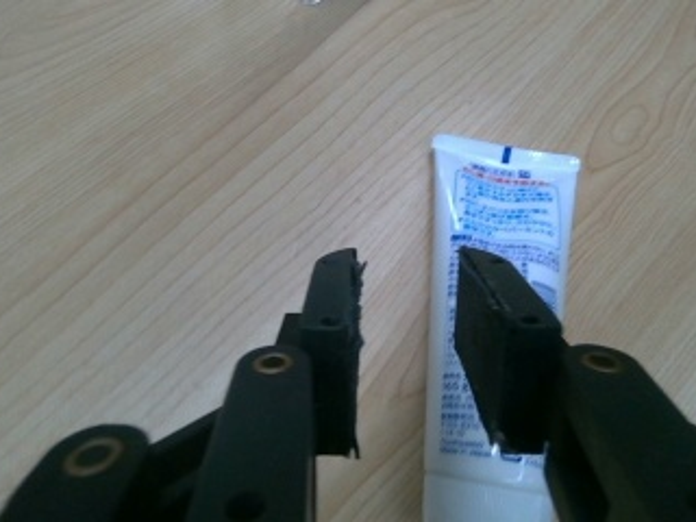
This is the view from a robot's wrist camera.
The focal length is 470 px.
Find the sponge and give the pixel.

Not found.

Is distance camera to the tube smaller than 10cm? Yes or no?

No.

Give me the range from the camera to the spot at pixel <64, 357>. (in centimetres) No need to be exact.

About 18cm.

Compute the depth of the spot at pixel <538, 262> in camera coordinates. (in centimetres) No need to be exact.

About 18cm.

